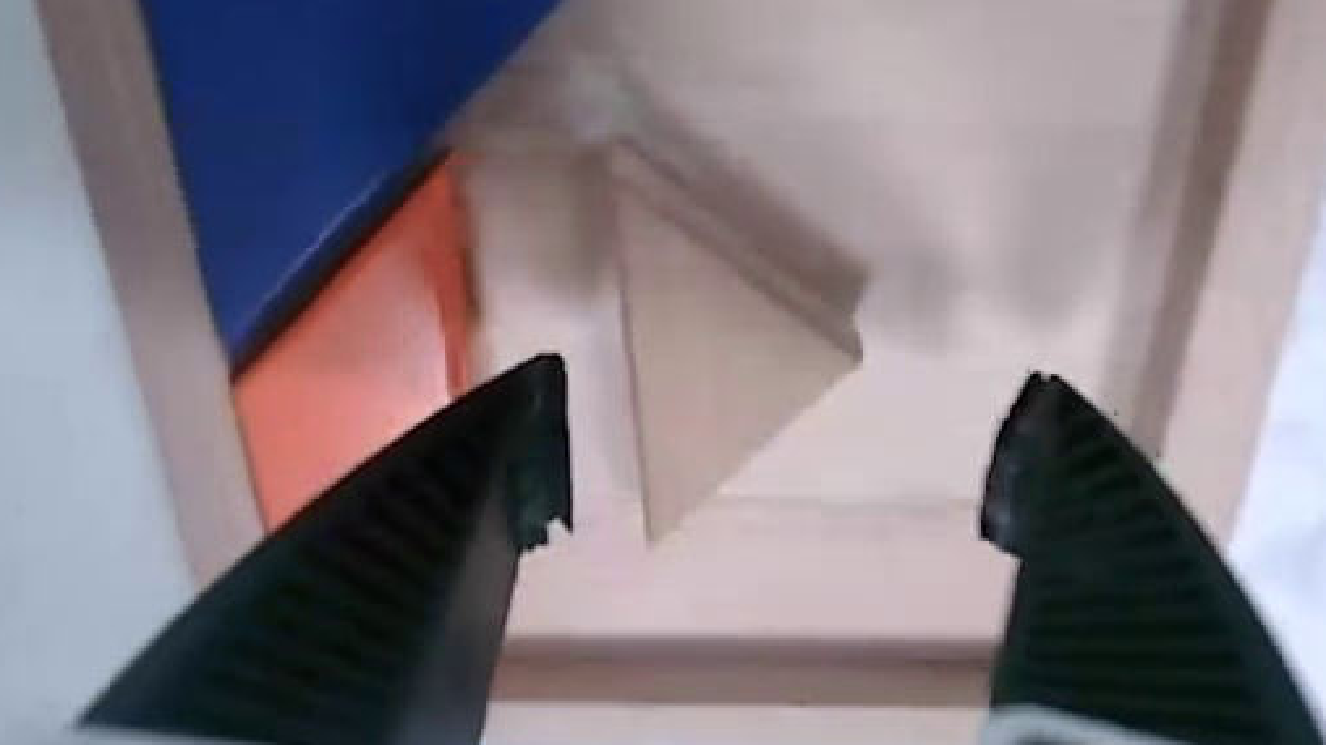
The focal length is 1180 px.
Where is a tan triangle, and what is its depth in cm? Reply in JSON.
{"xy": [731, 354], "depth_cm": 12.6}
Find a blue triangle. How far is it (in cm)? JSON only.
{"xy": [330, 14], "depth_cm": 10.6}
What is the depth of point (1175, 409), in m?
0.13
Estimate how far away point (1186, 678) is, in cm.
8.1
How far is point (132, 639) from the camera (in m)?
0.15
